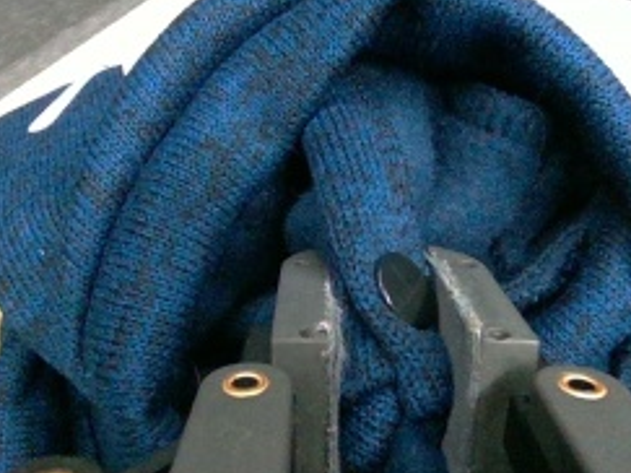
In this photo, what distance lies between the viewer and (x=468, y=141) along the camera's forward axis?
11.7 cm

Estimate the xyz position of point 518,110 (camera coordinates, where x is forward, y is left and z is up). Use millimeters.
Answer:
(111, -40, 25)

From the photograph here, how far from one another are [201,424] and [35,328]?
0.046 meters

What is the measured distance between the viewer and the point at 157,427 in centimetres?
9.3

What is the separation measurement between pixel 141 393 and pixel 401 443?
0.142ft

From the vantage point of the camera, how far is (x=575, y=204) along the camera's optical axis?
0.385 feet

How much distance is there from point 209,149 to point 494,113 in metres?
0.058

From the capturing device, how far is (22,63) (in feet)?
4.305

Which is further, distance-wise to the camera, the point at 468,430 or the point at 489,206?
the point at 489,206

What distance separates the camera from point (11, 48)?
4.386ft

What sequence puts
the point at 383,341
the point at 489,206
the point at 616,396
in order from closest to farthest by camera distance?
the point at 616,396
the point at 383,341
the point at 489,206

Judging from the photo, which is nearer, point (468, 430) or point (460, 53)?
point (468, 430)

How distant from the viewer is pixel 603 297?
0.099 m

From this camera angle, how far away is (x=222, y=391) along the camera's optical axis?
0.232 ft

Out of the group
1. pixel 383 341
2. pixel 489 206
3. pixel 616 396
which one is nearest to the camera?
pixel 616 396

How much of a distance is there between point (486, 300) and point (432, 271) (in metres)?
0.014

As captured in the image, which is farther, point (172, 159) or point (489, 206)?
point (489, 206)

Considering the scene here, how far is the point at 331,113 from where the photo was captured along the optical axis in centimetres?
9.7

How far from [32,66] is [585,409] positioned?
4.817 ft

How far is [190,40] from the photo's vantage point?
0.303 ft

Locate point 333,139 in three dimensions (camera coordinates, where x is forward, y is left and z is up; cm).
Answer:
(9.6, -0.3, 1.6)

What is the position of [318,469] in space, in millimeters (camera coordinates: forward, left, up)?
(80, 0, -34)

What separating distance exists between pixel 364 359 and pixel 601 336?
0.140 ft
